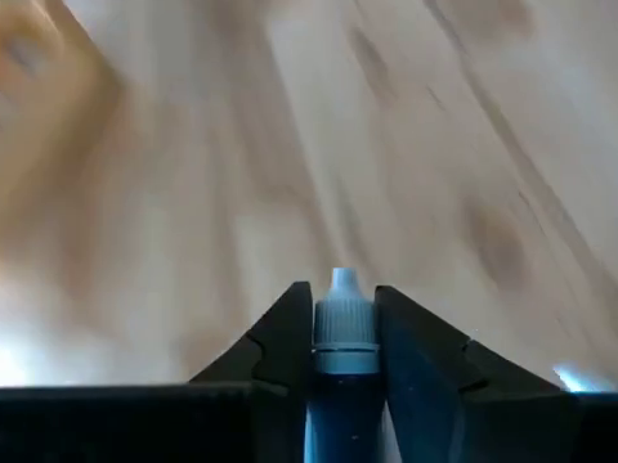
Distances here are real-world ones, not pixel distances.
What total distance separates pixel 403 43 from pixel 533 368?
0.17 metres

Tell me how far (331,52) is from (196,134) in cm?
9.0

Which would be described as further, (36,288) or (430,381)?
(36,288)

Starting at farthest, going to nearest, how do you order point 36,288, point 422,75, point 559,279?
1. point 36,288
2. point 422,75
3. point 559,279

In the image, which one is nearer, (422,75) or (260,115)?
(422,75)

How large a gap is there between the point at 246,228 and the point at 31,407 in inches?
6.75

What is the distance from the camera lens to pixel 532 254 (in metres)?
0.16

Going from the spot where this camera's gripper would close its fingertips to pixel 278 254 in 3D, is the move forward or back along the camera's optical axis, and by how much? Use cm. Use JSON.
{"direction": "forward", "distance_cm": 8.5}

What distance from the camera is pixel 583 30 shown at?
19.2 centimetres

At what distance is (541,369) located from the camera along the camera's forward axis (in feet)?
0.47

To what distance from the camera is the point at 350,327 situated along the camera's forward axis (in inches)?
3.63

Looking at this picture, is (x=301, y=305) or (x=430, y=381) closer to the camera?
(x=430, y=381)

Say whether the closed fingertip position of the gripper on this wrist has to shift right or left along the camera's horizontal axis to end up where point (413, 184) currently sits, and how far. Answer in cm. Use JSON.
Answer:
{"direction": "right", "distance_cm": 3.5}

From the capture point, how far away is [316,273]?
18.4 cm

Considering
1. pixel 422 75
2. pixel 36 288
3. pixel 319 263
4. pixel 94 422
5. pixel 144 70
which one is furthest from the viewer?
pixel 144 70

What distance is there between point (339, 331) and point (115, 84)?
0.873 feet

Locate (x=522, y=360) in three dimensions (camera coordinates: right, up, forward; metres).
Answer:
(0.076, -0.046, 0.146)

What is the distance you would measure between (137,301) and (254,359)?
161 millimetres

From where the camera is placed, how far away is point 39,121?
27.2 centimetres

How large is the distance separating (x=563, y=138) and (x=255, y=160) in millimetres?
144

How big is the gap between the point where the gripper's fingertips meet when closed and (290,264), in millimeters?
83

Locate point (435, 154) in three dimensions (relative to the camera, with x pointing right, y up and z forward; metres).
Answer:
(0.058, 0.035, 0.190)

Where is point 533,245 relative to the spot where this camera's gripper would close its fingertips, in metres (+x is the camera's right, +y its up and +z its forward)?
(0.076, 0.015, 0.052)

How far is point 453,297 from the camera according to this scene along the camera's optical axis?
162 millimetres

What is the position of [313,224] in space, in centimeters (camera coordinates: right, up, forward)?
(0.2, 0.3, 19.4)

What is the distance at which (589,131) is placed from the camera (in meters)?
0.17

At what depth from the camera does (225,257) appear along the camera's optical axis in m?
0.20
